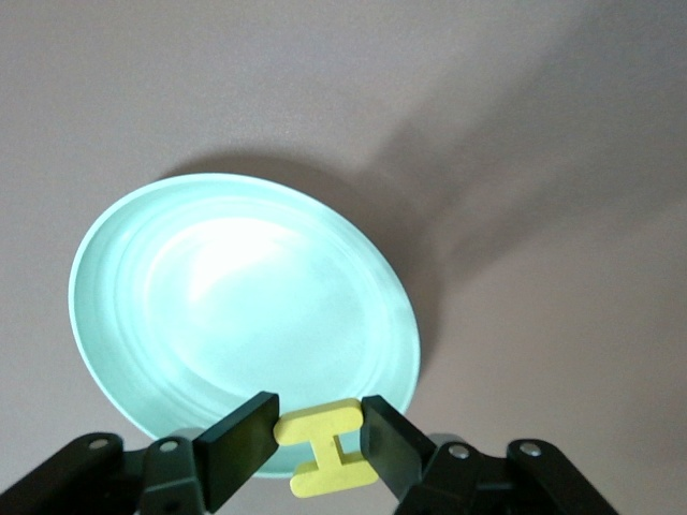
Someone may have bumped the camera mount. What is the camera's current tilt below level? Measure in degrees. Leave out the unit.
65
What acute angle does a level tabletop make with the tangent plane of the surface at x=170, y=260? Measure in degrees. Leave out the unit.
5
